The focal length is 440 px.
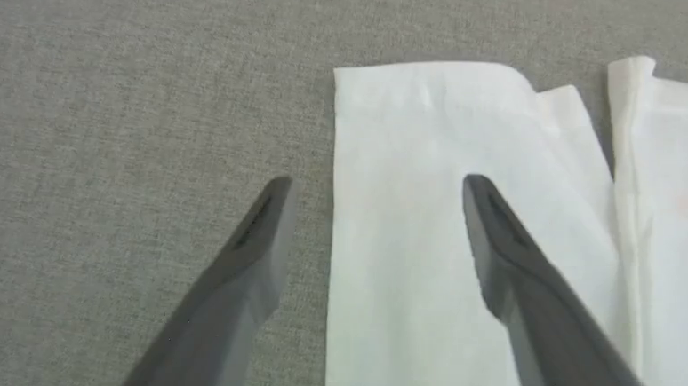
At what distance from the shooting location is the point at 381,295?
0.155m

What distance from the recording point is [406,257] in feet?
0.514

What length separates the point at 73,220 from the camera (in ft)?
0.527

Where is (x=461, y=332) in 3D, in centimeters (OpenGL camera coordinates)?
(4.0, -4.8, -15.2)

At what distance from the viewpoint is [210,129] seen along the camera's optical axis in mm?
165

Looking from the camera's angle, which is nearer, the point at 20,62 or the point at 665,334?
the point at 665,334

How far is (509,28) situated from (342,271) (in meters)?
0.120

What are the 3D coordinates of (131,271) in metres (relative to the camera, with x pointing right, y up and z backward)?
(-0.074, -0.027, -0.157)

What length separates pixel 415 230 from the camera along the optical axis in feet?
0.519

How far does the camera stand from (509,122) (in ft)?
0.544

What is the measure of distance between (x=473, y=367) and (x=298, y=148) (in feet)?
0.323

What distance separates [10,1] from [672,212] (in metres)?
0.278

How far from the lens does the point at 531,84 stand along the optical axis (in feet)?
0.555

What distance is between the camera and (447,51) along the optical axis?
17.2 cm

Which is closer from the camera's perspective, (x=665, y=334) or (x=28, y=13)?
(x=665, y=334)

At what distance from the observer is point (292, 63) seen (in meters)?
0.171

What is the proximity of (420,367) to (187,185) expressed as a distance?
0.341ft

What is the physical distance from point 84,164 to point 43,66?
46mm

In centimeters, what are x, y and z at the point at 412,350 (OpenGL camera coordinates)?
(2.3, -5.3, -15.2)
